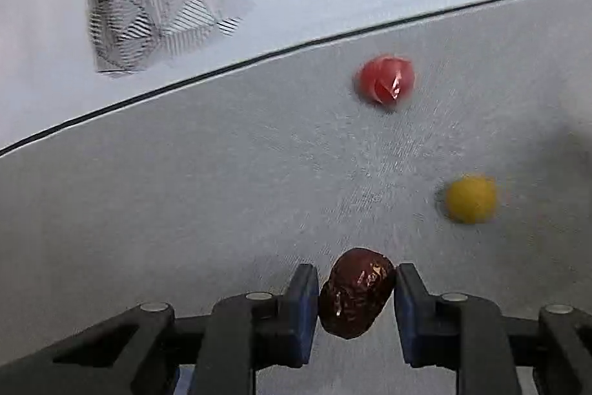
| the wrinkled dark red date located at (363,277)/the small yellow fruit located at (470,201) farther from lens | small yellow fruit |
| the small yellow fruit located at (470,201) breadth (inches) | 1.1 |
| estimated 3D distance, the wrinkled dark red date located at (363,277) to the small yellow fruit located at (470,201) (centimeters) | 12.9 |
